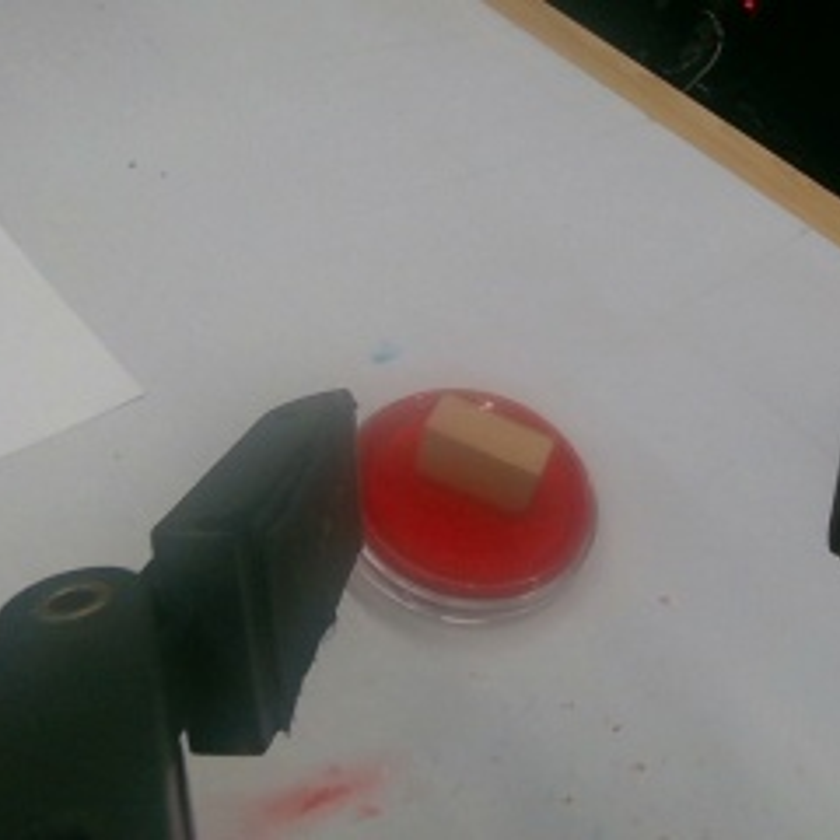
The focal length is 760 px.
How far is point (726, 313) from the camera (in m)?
0.353
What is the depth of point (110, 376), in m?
0.240
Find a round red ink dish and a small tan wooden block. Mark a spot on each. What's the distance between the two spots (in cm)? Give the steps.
Round red ink dish: pixel (470, 561), depth ≈ 21.4 cm
Small tan wooden block: pixel (484, 456), depth ≈ 21.3 cm
Difference across the image ≈ 3.0 cm
Depth difference = 21.4 - 21.3 = 0.1 cm
Total distance = √(difference across the image² + depth difference²) = √(3.0² + 0.1²) = 3.0 cm
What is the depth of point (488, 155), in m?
0.389
